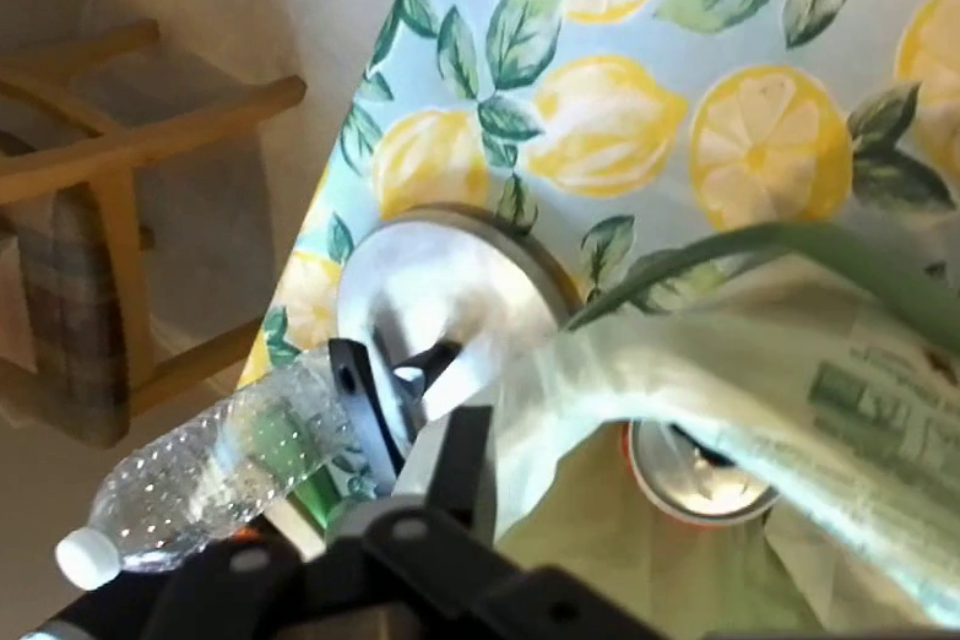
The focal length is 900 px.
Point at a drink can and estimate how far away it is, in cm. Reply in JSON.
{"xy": [695, 484], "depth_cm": 28.2}
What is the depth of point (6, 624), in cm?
134.9
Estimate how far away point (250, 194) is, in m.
1.550
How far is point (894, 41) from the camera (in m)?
0.353
